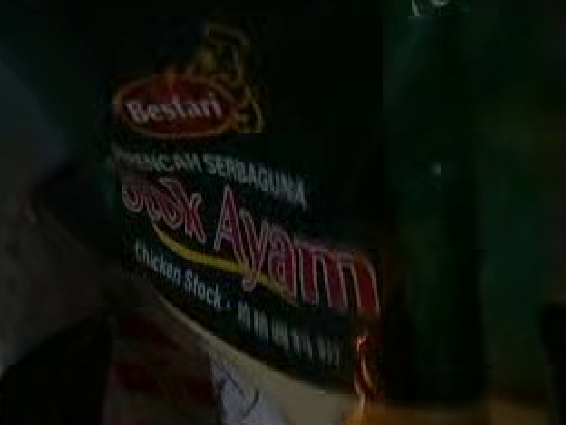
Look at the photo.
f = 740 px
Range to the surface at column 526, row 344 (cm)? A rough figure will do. 11 cm
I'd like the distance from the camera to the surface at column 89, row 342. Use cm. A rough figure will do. 10 cm
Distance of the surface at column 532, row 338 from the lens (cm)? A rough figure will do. 11 cm
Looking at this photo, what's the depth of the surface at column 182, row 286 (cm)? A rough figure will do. 12 cm
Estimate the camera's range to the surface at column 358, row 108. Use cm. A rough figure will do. 9 cm
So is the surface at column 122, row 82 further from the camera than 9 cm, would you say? yep
